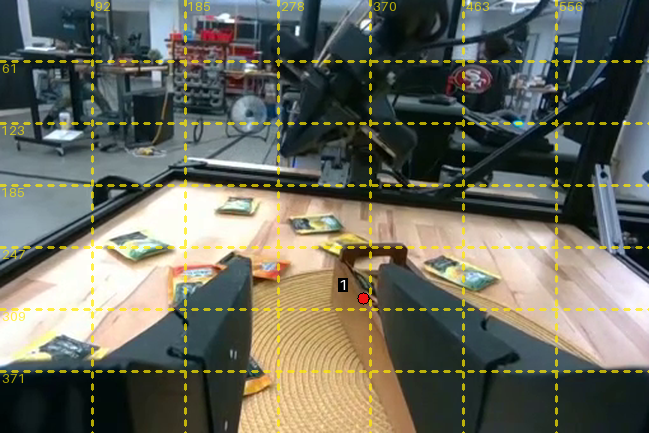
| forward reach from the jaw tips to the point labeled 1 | 7.9 inches. |
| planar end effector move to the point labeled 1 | Right 2.2 inches; down 5.2 inches. |
